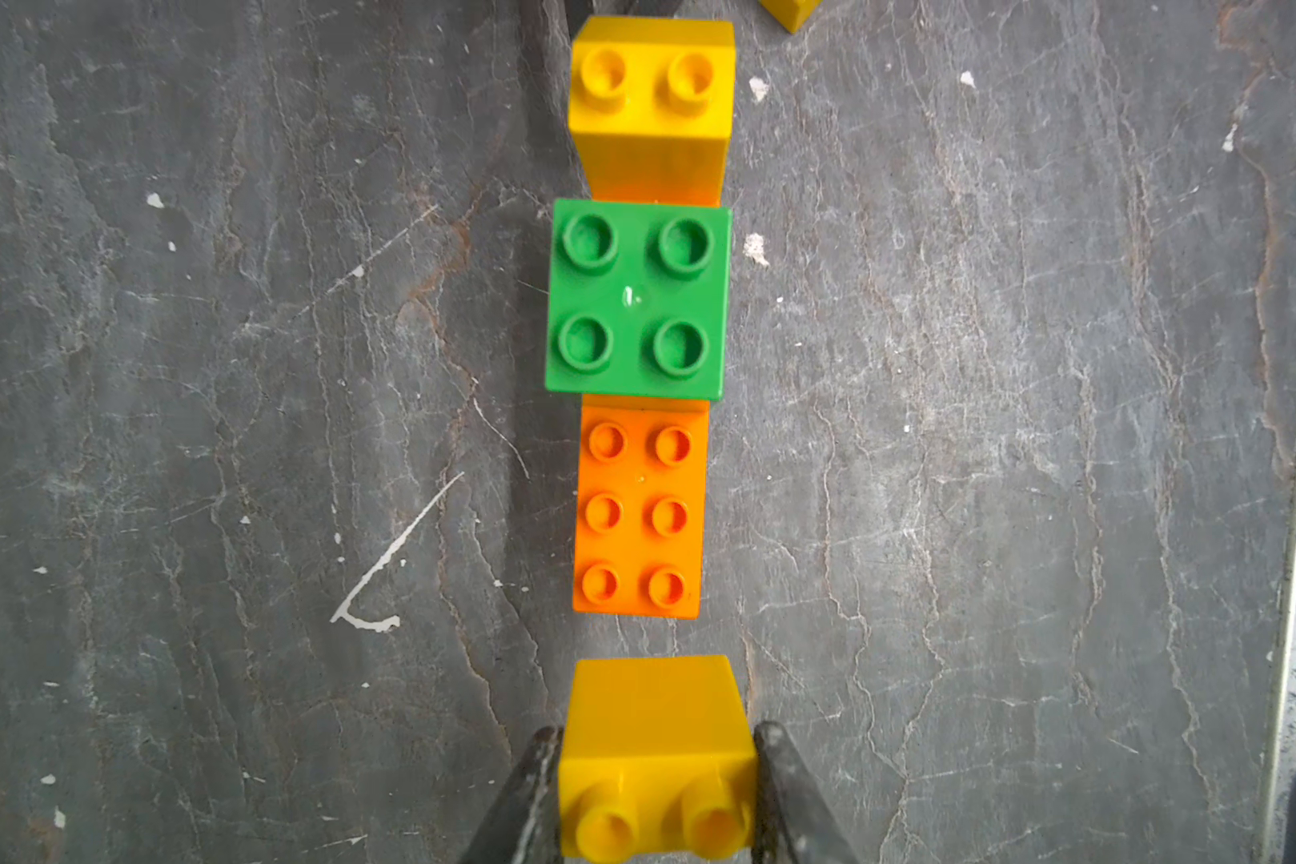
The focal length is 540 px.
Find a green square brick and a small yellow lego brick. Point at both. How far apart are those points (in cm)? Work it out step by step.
Green square brick: at (637, 258), depth ≈ 10.7 cm
Small yellow lego brick: at (658, 755), depth ≈ 8.1 cm
Gap in the image plane ≈ 8.0 cm
Depth gap = 10.7 - 8.1 = 2.6 cm
Distance = √(gap in the image plane² + depth gap²) = √(8.0² + 2.6²) = 8.4 cm
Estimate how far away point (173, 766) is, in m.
0.195
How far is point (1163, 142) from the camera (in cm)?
18.3
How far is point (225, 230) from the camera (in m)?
0.192
